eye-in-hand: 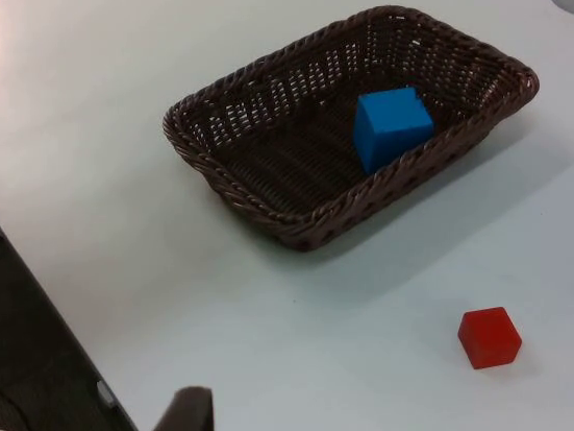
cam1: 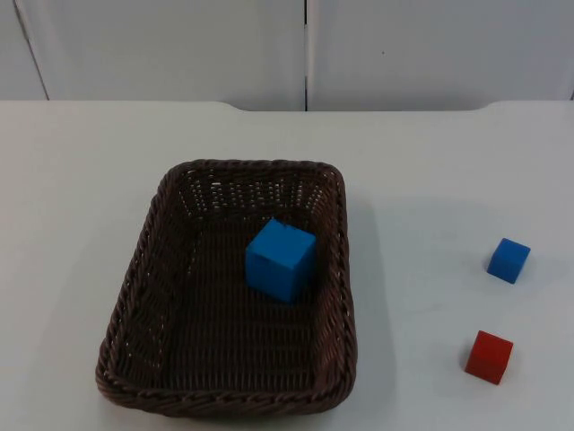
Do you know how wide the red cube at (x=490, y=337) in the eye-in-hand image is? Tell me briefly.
Around 38 mm across.

